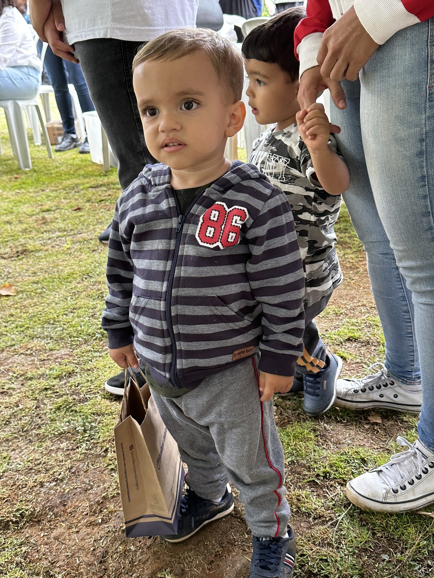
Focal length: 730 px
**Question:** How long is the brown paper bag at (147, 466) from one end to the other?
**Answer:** 0.26m

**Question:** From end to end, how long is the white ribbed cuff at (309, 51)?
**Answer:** 0.08m

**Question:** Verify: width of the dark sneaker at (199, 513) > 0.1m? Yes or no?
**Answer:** no

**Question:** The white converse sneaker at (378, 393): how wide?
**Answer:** 0.09m

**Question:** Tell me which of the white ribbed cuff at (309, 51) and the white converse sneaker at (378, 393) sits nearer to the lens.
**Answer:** the white ribbed cuff

